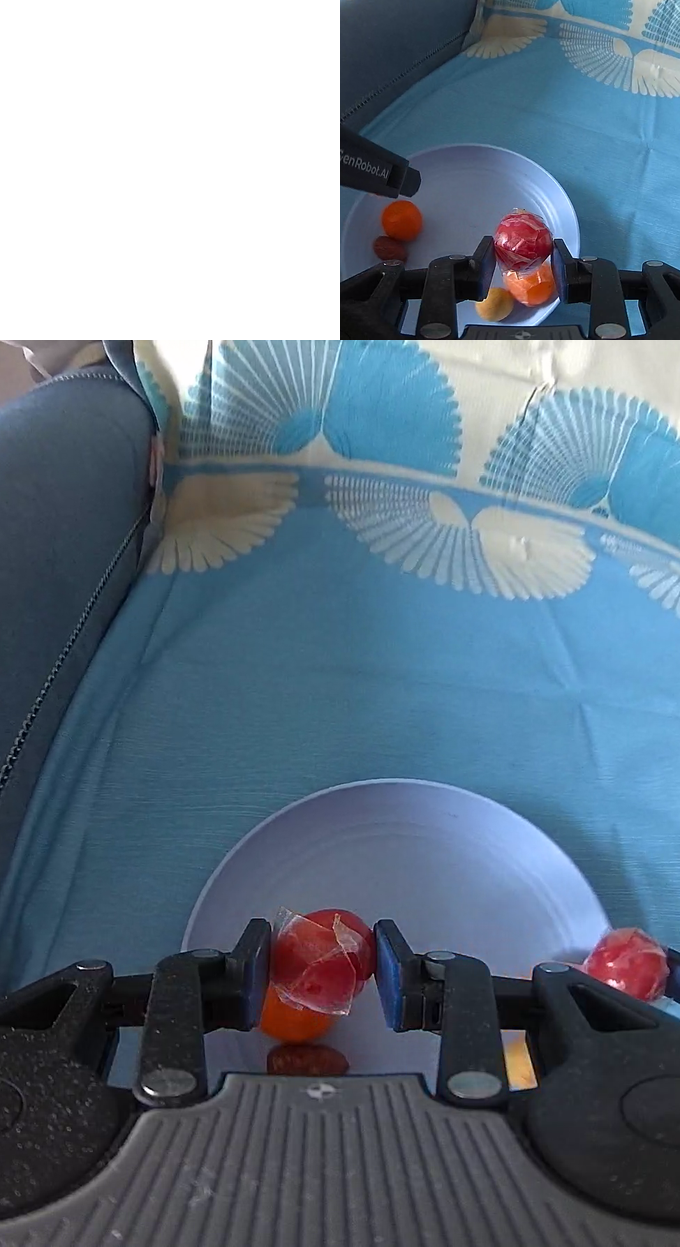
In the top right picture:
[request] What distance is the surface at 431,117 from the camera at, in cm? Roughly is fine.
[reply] 37 centimeters
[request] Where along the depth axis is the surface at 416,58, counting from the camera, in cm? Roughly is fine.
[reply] 41 centimeters
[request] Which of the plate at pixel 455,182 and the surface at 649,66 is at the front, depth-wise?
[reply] The plate at pixel 455,182
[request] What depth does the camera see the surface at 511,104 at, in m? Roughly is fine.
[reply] 0.39 meters
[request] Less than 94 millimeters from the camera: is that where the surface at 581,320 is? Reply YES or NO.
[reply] NO
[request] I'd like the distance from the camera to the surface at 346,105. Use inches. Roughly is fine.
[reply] 13 inches
